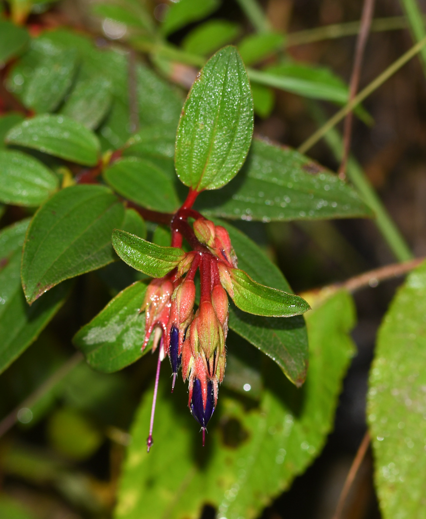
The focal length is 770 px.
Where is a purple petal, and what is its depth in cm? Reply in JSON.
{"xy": [174, 350], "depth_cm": 19.8}
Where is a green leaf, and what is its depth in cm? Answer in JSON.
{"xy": [283, 190], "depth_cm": 24.9}
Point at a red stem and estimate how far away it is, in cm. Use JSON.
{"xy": [206, 277], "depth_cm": 20.0}
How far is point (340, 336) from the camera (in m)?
0.316
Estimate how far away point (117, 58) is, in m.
0.334
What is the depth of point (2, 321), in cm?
24.0
